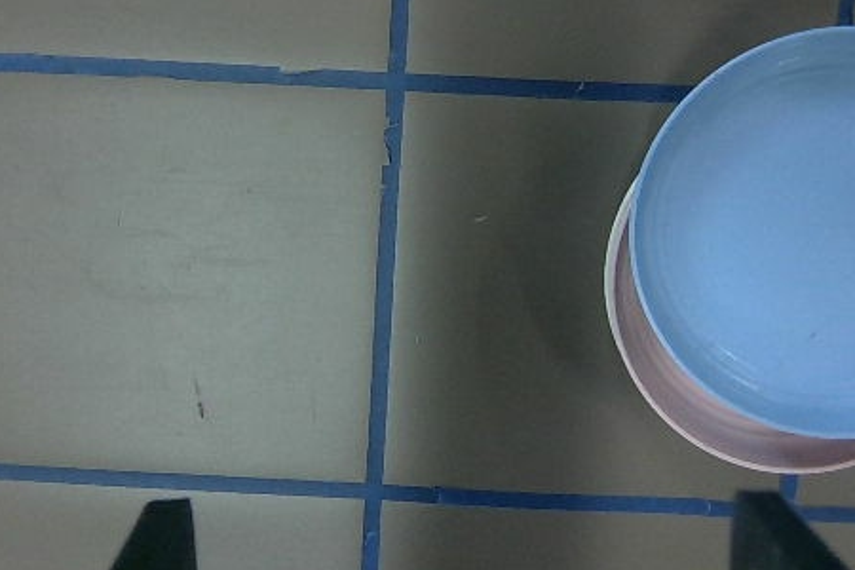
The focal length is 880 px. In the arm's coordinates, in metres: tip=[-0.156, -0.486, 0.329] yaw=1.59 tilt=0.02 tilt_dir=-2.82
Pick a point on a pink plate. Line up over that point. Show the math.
Pink plate: at (711, 424)
Going straight down, the gripper lands at: (420, 246)
Error right in the image ≈ 0.160 m
Error up in the image ≈ -0.100 m
Image right, in the arm's axes = (cos(yaw), sin(yaw)) = (cos(1.59), sin(1.59)) = (-0.019, 1.000)
Image up, in the arm's axes = (-sin(yaw), cos(yaw)) = (-1.000, -0.019)
Move = error right · image right + error up · image up = 0.160 · (-0.019, 1.000) + (-0.100) · (-1.000, -0.019) = (0.097, 0.162) m
Goal = tip + move = (-0.156, -0.486) + (0.097, 0.162) = (-0.059, -0.324) m
Distance to move = √(0.097² + 0.162²) = 0.189 m
Already lined up (within 0.02 m)? 0.189 ≥ 0.02, so no
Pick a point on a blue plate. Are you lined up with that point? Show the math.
Blue plate: at (812, 223)
Going straight down, the gripper lands at: (420, 246)
Error right in the image ≈ 0.216 m
Error up in the image ≈ 0.011 m
Image right, in the arm's axes = (cos(yaw), sin(yaw)) = (cos(1.59), sin(1.59)) = (-0.019, 1.000)
Image up, in the arm's axes = (-sin(yaw), cos(yaw)) = (-1.000, -0.019)
Move = error right · image right + error up · image up = 0.216 · (-0.019, 1.000) + 0.011 · (-1.000, -0.019) = (-0.015, 0.216) m
Goal = tip + move = (-0.156, -0.486) + (-0.015, 0.216) = (-0.171, -0.270) m
Distance to move = √((-0.015)² + 0.216²) = 0.217 m
Lined up (within 0.02 m)? 0.217 ≥ 0.02, so no
